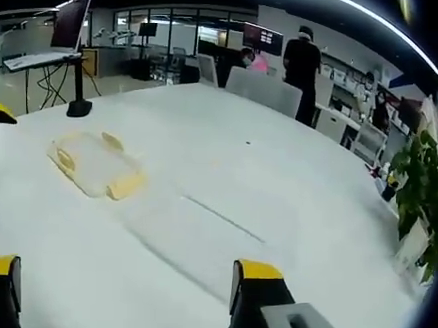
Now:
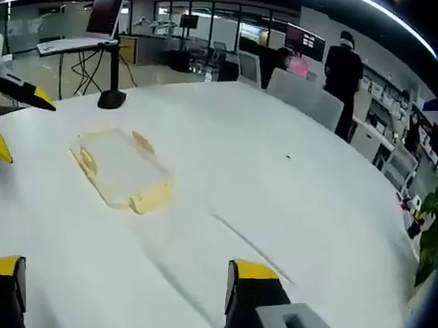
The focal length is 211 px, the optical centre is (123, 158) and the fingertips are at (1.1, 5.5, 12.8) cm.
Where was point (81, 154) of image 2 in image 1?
[58, 155]
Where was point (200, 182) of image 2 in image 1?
[168, 170]
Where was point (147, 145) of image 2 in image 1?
[116, 143]
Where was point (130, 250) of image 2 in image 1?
[112, 230]
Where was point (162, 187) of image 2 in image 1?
[134, 176]
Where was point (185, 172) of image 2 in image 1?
[154, 163]
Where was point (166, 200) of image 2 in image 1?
[139, 186]
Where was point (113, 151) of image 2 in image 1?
[86, 150]
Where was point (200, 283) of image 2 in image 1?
[180, 251]
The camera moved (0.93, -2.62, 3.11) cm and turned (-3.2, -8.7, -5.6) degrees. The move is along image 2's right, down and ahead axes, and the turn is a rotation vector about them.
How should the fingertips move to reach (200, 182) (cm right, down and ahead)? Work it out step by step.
In image 1: (168, 170)
Lens distortion: too large to triangulate
Depth by eye ≈ 30.3 cm
Right of the camera ≈ 11.7 cm
Down from the camera ≈ 3.7 cm
From the fingertips = (right, down, depth) − fingertips = (11.7, 3.7, 30.3) − (1.1, 5.5, 12.8) = (10.6, -1.8, 17.5) cm
Between the fingers? no
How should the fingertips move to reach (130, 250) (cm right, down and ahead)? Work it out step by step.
In image 1: (112, 230)
Lens distortion: too large to triangulate
Depth by eye ≈ 21.2 cm
Right of the camera ≈ 0.8 cm
Down from the camera ≈ 9.9 cm
From the fingertips = (right, down, depth) − fingertips = (0.8, 9.9, 21.2) − (1.1, 5.5, 12.8) = (-0.3, 4.4, 8.4) cm
Between the fingers? no
